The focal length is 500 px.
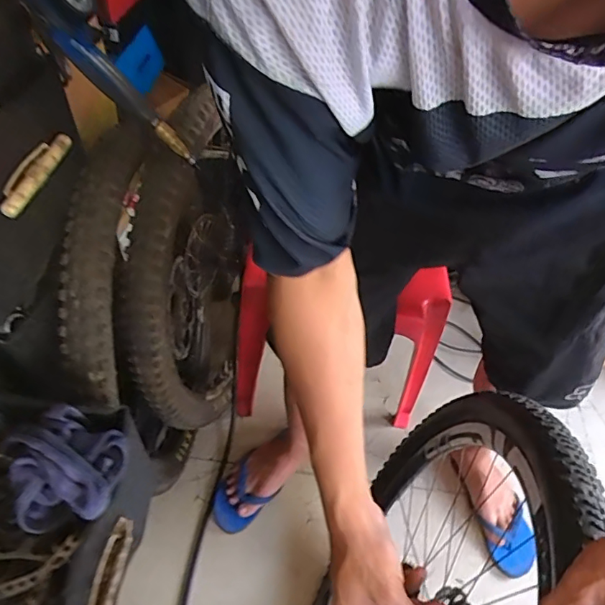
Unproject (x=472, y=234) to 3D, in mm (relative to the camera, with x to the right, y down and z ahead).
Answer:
(200, -80, 583)

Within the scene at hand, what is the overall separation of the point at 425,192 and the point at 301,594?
81.1 cm

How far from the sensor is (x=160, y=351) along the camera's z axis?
75.7cm

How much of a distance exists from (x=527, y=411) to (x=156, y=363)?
522mm

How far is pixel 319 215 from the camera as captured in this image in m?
0.37

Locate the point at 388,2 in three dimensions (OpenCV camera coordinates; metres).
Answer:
(0.040, -0.140, 0.232)

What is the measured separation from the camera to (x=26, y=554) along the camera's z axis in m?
0.50

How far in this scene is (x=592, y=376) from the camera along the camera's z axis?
2.411ft

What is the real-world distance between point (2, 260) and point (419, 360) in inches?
28.63

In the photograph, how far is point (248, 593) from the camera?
94.9 cm

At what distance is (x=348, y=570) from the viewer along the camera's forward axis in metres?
0.43

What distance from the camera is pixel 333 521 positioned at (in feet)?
1.45

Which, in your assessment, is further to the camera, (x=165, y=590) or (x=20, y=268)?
(x=165, y=590)

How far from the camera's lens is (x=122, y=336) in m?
0.74

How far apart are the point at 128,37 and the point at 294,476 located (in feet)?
3.31

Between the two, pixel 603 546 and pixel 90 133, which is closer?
pixel 603 546

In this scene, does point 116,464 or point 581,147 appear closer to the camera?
point 581,147

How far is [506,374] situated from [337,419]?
405 millimetres

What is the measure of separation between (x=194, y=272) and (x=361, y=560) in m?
0.79

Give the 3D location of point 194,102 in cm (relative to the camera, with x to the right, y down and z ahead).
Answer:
(-16.5, -30.5, 75.6)

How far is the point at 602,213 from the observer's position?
0.56m

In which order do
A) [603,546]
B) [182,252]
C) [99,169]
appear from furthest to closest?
1. [182,252]
2. [99,169]
3. [603,546]

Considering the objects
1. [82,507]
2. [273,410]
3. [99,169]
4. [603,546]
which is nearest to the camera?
[603,546]
